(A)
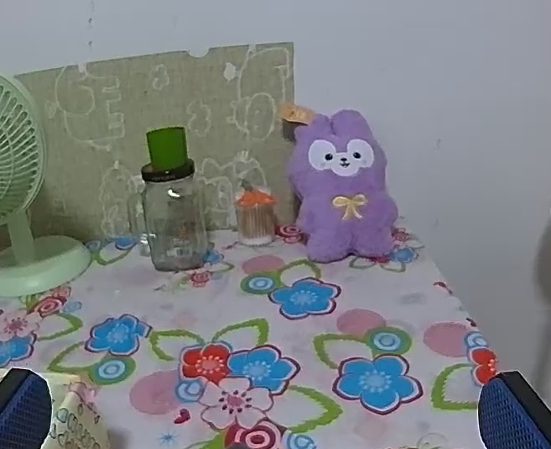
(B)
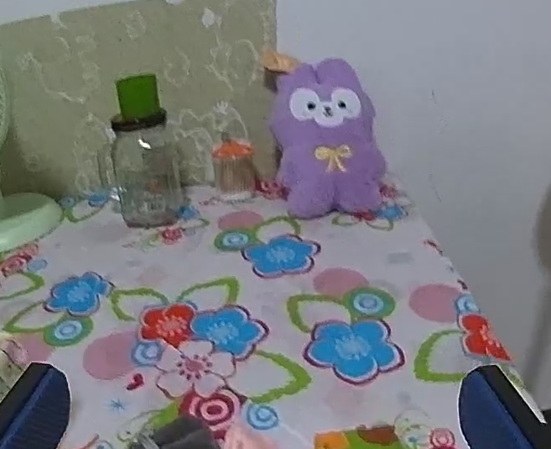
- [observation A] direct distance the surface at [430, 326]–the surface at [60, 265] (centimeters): 50
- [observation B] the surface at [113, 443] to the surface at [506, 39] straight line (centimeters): 74
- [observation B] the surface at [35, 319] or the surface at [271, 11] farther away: surface at [271, 11]
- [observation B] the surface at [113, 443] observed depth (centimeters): 33
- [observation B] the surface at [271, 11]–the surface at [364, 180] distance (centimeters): 27
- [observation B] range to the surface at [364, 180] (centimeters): 63
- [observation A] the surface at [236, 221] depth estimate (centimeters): 82
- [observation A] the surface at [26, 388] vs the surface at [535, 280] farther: surface at [535, 280]
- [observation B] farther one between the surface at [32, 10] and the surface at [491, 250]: surface at [491, 250]
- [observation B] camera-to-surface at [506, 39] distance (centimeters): 70
